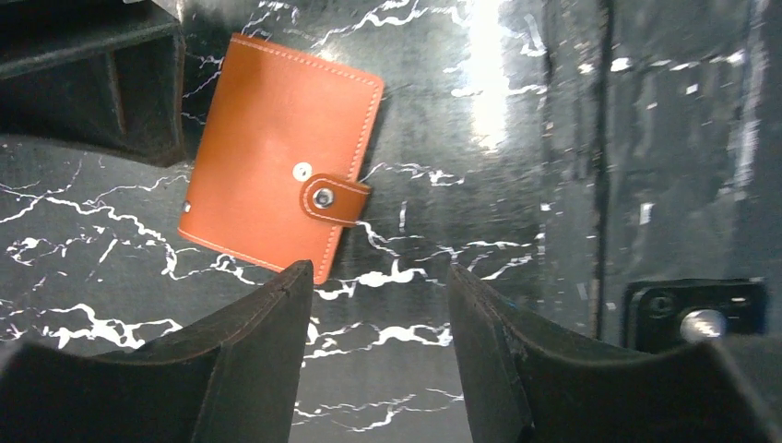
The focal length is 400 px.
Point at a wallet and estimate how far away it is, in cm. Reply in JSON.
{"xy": [275, 198], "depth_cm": 19.5}
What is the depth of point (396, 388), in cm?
22.8
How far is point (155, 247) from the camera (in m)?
0.22
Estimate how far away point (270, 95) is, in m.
0.19
